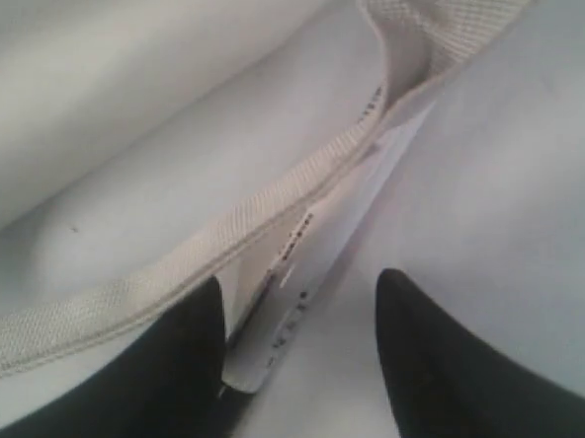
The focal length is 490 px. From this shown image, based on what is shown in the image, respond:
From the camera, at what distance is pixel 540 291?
0.134 m

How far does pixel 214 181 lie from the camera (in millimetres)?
138

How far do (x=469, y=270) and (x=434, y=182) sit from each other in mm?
26

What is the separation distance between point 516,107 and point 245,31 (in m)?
0.076

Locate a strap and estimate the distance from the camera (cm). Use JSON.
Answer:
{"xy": [169, 266], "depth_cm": 13.4}

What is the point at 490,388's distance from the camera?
72mm

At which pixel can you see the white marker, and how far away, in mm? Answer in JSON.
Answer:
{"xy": [310, 262], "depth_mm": 136}

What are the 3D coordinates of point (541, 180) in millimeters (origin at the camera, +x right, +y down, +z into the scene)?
(67, -11, 132)

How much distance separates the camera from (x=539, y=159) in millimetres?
132

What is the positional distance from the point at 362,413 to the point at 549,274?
6.3 cm

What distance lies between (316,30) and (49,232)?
0.097 m

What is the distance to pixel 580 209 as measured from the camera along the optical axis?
0.132m

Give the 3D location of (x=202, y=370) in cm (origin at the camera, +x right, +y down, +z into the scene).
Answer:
(-1.9, 3.2, 10.4)

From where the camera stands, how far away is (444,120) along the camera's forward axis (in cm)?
13.4

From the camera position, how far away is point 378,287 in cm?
12.1

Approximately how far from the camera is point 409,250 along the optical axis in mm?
136
